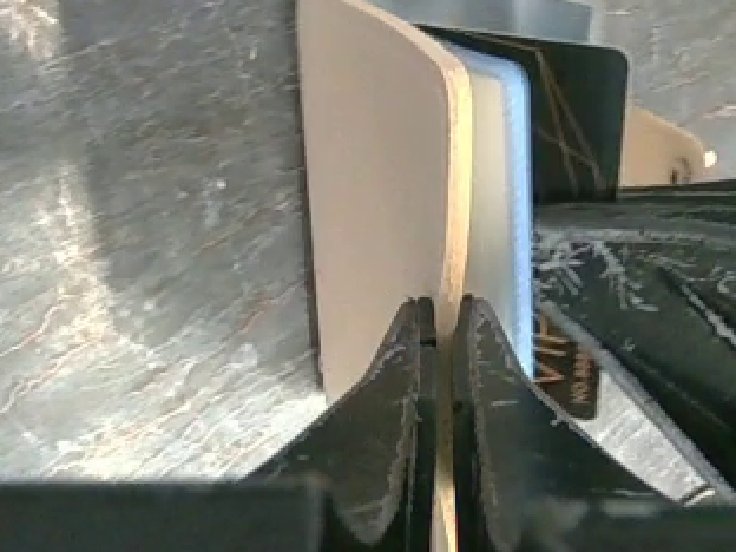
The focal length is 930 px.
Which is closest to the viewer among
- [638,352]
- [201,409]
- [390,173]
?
[390,173]

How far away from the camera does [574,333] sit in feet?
0.59

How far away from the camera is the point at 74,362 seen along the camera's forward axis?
189 mm

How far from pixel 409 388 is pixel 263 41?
3.99 inches

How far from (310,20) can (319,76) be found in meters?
0.01

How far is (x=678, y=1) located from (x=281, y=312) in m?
0.14

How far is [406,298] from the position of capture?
0.16m

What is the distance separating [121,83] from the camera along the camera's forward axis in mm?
172

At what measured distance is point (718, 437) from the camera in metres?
0.17

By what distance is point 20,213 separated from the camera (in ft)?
0.56

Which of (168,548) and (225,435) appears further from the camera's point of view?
(225,435)

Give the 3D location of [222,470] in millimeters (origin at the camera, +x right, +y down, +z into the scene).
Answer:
(-33, 45, 223)

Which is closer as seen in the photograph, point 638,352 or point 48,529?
point 48,529

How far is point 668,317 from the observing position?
17.0cm

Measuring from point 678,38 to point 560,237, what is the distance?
120 millimetres

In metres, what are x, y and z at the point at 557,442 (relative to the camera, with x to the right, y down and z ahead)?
(0.018, 0.016, 0.090)

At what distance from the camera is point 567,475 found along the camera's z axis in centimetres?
8.1

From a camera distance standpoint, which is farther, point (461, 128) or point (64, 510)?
point (461, 128)

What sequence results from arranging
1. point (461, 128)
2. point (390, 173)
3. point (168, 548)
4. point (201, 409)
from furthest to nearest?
point (201, 409) > point (390, 173) > point (461, 128) > point (168, 548)

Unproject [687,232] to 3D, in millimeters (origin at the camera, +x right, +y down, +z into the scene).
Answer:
(57, -8, 160)

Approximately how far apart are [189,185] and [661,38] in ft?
0.48

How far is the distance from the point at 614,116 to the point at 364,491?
0.10 meters

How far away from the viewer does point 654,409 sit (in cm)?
17.4
